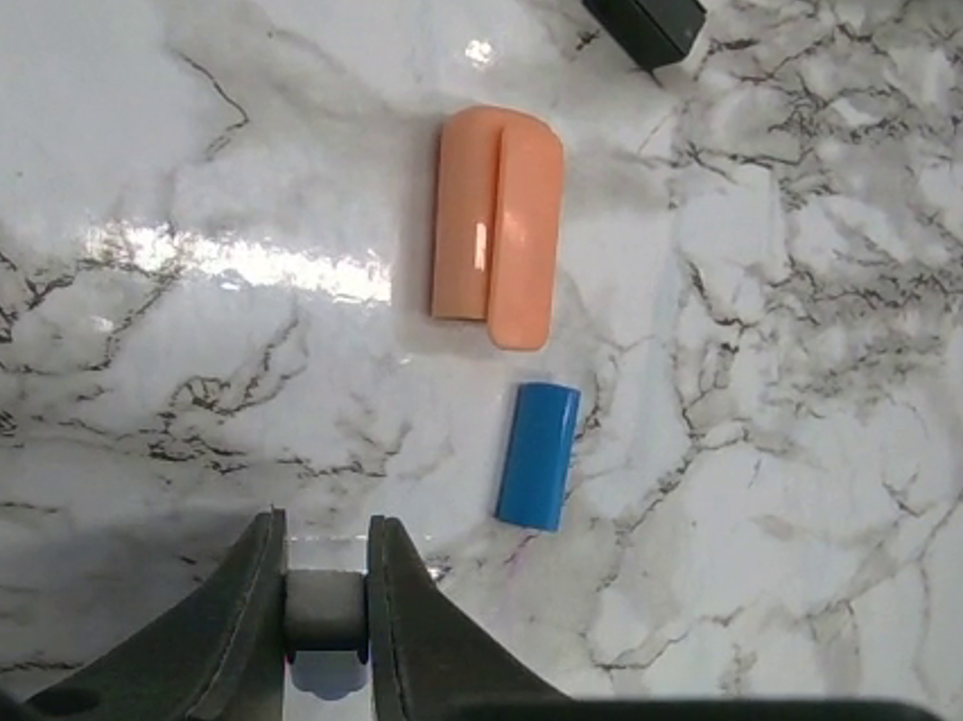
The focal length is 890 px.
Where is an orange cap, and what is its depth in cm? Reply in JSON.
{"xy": [502, 161], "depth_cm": 15.9}
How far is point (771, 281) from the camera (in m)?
0.230
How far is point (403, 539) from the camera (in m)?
0.130
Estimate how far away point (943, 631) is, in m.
0.298
